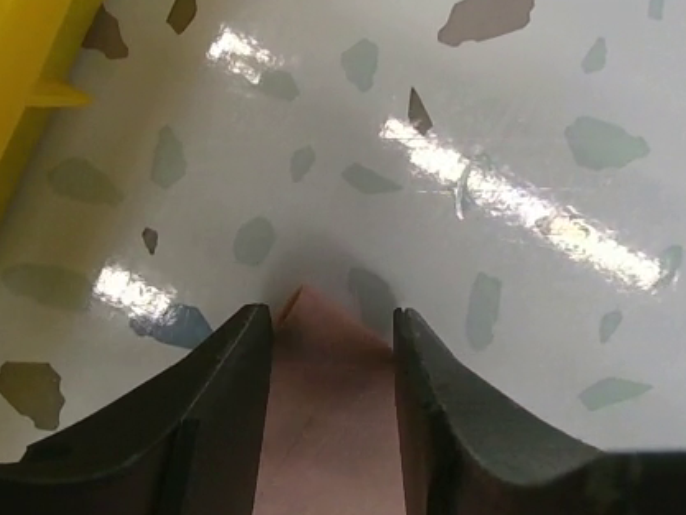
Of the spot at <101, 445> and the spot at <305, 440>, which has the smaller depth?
The spot at <101, 445>.
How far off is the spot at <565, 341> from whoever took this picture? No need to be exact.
~16 cm.
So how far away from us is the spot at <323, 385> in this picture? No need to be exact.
~16 cm.
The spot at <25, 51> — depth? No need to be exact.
~9 cm.
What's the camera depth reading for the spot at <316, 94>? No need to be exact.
~14 cm.
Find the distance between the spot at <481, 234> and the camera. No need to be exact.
~15 cm.
